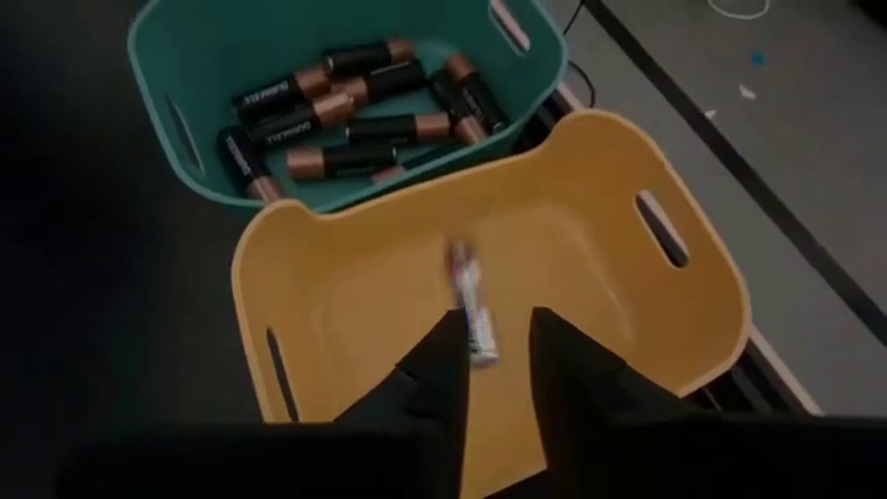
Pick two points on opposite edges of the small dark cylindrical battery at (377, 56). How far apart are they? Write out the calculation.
True size ≈ 4.8 cm
Edge pixels: (323, 65), (412, 51)
Size in pixels = √((412 − 323)² + (65 − 51)²) = 90 px
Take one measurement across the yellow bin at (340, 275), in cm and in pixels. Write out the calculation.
True size ≈ 15.7 cm
Edge pixels: (255, 386), (723, 246)
Size in pixels = √((723 − 255)² + (386 − 246)²) = 488 px
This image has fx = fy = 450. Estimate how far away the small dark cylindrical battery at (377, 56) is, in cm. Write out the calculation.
Distance from the camera = focal length × true size ÷ size in pixels = 450 × 4.8 ÷ 90 = 24.0 cm
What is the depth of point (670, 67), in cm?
139.4
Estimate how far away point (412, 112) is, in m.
0.234
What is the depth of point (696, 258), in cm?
16.4
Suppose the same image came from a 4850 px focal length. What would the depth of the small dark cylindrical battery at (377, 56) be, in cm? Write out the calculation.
Distance from the camera = focal length × true size ÷ size in pixels = 4850 × 4.8 ÷ 90 = 258.7 cm
